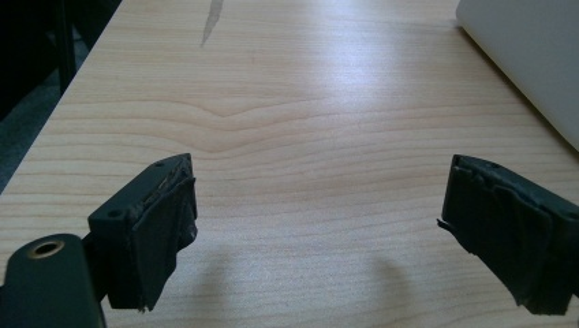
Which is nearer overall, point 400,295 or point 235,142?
point 400,295

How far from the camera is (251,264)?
115mm

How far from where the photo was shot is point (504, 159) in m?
0.155

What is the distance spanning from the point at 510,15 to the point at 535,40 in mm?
27

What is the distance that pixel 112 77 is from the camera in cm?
17.8

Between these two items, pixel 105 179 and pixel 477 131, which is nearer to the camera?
pixel 105 179

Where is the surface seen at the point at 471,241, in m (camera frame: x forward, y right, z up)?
(0.086, 0.053, -0.022)

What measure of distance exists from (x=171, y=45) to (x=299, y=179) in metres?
0.136

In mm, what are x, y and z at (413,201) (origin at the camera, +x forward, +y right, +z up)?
(137, 57, -17)

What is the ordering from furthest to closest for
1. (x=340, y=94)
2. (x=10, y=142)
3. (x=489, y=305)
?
(x=10, y=142), (x=340, y=94), (x=489, y=305)

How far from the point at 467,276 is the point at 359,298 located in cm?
4.5

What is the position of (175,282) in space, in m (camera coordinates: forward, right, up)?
(0.109, -0.042, -0.044)

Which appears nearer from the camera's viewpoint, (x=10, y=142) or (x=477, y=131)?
(x=477, y=131)

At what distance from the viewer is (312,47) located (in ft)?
0.684

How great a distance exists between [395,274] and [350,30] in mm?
181

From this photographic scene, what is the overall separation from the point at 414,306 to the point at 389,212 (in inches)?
1.54

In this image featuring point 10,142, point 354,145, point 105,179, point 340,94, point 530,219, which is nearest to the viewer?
point 530,219

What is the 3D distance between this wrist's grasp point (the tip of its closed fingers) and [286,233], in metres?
0.032

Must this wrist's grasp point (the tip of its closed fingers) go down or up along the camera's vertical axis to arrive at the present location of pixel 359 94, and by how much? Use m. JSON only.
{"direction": "up", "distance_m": 0.044}

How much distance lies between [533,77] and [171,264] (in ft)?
0.707

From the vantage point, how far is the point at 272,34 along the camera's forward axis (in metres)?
0.215

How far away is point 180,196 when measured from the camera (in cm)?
8.2

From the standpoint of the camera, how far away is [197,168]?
0.141 metres

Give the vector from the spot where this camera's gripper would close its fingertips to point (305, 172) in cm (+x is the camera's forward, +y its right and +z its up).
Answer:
(3.1, -0.2, -0.2)

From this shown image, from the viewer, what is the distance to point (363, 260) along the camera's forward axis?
4.67 inches

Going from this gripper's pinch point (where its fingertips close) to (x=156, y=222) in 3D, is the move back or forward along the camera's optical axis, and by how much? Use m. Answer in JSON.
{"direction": "back", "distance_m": 0.042}

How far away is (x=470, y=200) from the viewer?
0.276 feet
